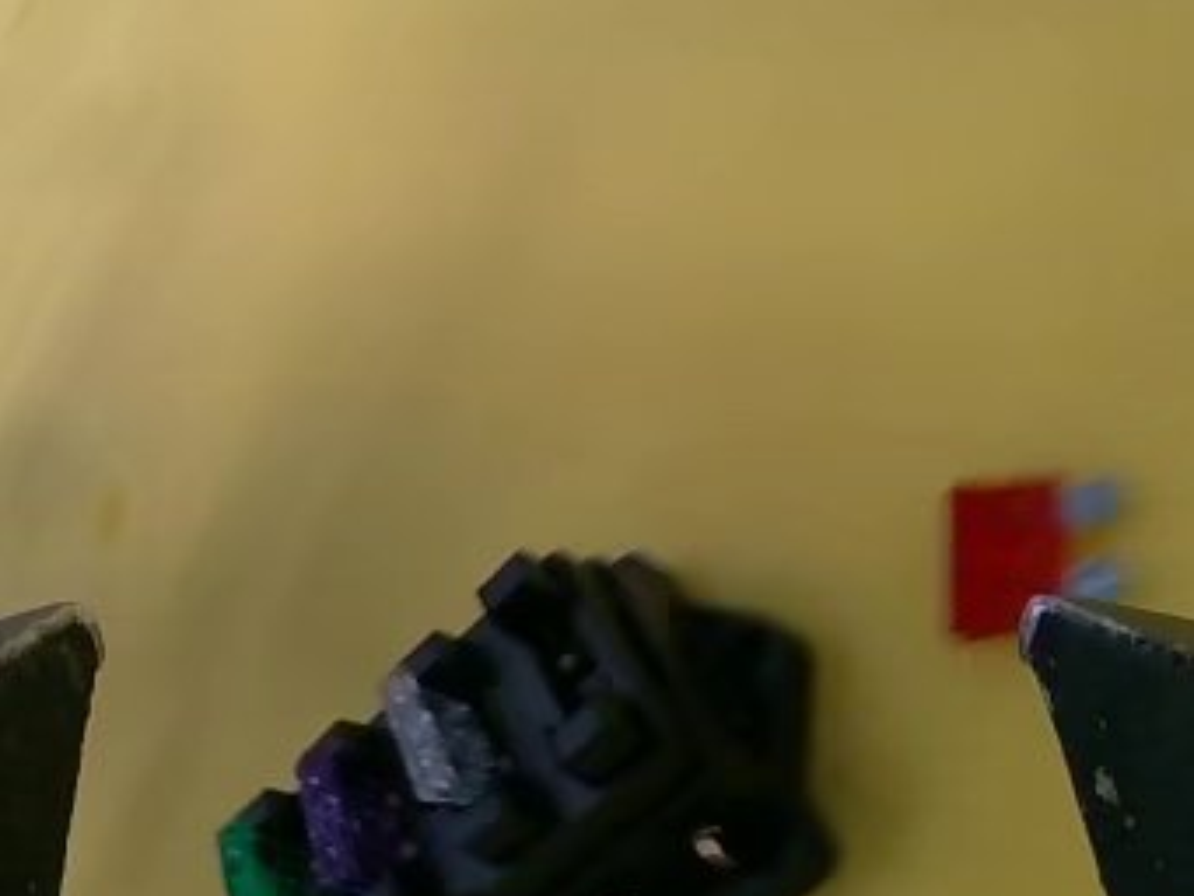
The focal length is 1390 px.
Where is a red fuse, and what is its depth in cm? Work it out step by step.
Position in the image: (1017, 533)
Endpoints: (950, 558), (1108, 558)
Size in the image = 1108 − 950 = 158 px
Physical size ≈ 1.5 cm
Depth = focal length × physical size ÷ size in the image = 1390 × 1.5 ÷ 158 = 13.2 cm
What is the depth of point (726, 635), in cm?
15.3
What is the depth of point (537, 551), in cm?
18.9
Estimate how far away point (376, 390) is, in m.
0.231
